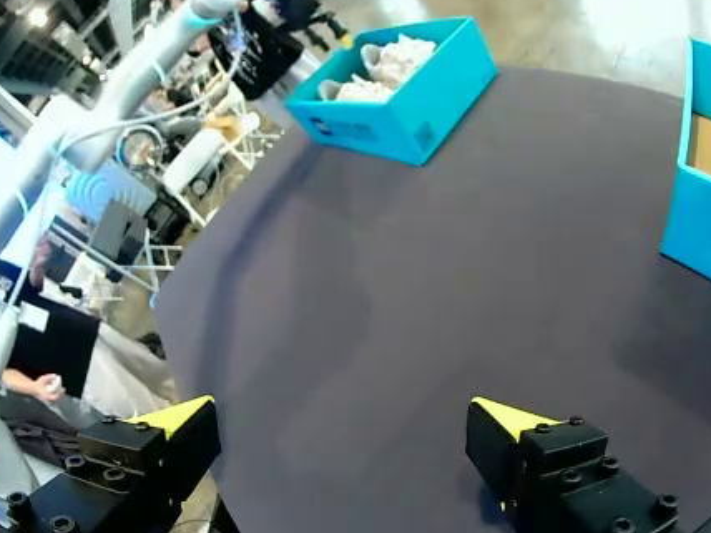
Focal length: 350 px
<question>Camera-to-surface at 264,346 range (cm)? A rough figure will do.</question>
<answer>approximately 57 cm</answer>
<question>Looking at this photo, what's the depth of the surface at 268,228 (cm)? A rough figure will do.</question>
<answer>approximately 76 cm</answer>
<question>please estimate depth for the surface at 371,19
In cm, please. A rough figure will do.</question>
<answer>approximately 365 cm</answer>
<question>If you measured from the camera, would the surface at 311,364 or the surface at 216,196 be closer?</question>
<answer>the surface at 311,364</answer>
